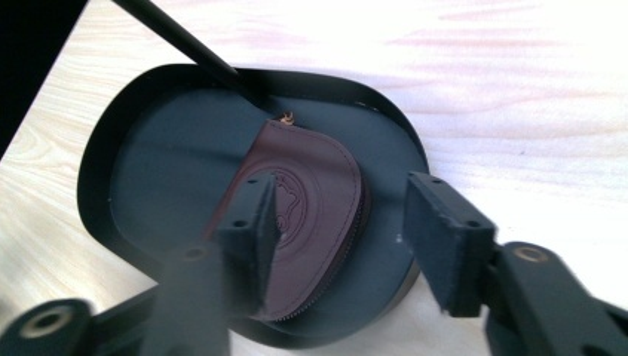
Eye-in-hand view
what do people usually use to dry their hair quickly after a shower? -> a hair dryer
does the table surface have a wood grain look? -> yes, light wood grain
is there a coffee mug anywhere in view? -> no, there's no mug in the photo.
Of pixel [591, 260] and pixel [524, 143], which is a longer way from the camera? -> pixel [524, 143]
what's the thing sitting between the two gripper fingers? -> it's a dark maroon pouch with a zip around its edge.
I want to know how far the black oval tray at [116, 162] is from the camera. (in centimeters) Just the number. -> 30.6
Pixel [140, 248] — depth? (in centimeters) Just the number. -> 25.9
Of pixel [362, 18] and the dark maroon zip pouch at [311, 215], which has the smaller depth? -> dark maroon zip pouch at [311, 215]
